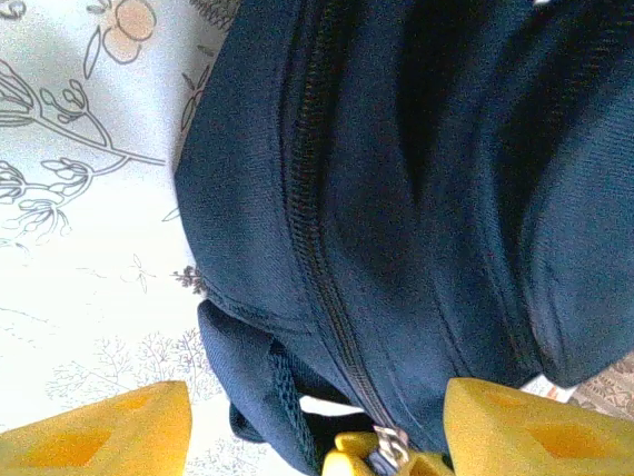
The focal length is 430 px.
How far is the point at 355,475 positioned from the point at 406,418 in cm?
3.1

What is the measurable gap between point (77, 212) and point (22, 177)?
18 mm

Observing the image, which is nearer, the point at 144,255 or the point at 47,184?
the point at 47,184

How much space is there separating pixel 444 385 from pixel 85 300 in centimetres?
11.8

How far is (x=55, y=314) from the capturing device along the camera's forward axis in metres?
0.138

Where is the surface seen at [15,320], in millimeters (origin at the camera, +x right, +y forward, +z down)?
(-93, 131, 26)

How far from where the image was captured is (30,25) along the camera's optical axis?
4.06 inches

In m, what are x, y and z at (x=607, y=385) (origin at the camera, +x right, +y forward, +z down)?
(0.516, 0.766, 0.261)

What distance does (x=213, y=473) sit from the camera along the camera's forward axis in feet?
0.742

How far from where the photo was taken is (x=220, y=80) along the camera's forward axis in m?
0.114

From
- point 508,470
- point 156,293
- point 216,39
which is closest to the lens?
point 508,470

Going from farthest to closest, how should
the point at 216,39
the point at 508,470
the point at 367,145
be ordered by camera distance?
the point at 216,39 > the point at 367,145 > the point at 508,470

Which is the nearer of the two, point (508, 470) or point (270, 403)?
point (508, 470)

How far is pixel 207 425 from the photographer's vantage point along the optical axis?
0.206 meters

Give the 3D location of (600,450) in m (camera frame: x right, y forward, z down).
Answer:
(0.044, 0.067, 0.033)

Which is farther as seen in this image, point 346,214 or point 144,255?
point 144,255

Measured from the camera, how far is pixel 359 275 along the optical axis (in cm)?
11.0

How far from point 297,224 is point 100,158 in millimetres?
66

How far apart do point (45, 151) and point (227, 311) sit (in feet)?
0.224

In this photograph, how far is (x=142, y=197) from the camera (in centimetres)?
13.9

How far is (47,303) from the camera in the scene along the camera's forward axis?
0.443ft

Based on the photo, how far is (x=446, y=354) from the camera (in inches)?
4.75

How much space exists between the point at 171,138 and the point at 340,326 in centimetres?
7.9
